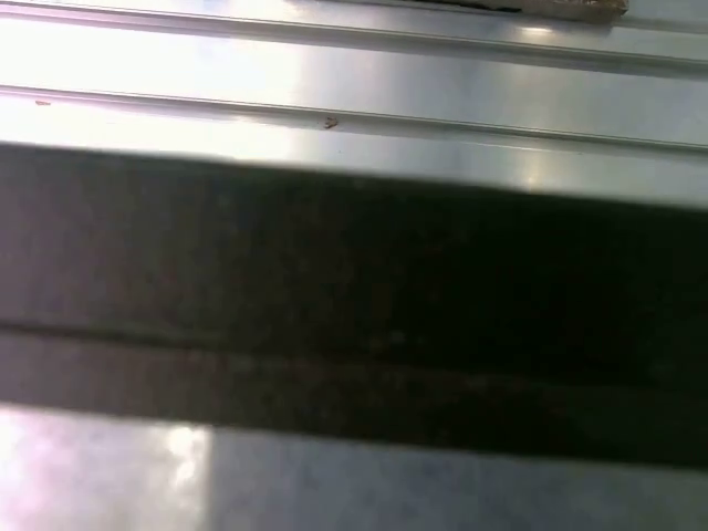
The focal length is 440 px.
estimated depth of point (660, 147) (millimetres): 199
measured depth of point (393, 141) (millimetres): 201
Euclidean distance point (393, 141) to point (316, 122) (millimetres): 36
point (316, 122) observed depth (millimetres): 204
point (647, 139) depth value (millimetres): 199
